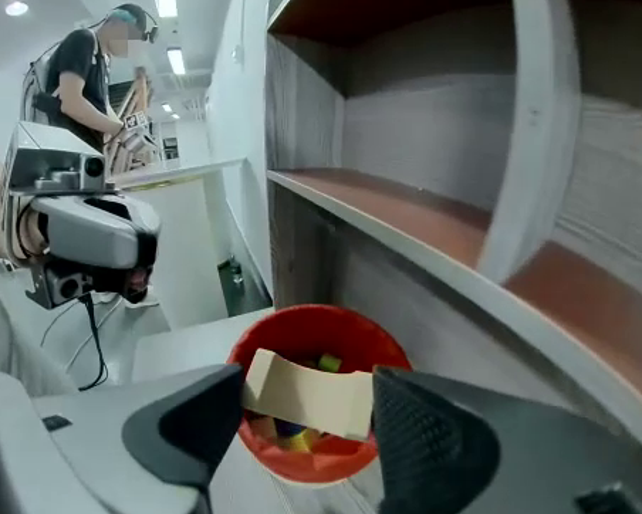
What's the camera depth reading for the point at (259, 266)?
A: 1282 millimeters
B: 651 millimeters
A
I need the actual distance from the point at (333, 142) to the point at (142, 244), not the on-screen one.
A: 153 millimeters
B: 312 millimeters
B
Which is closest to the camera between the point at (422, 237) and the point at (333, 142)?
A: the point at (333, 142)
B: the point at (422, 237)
B
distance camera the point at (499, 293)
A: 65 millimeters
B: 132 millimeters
A
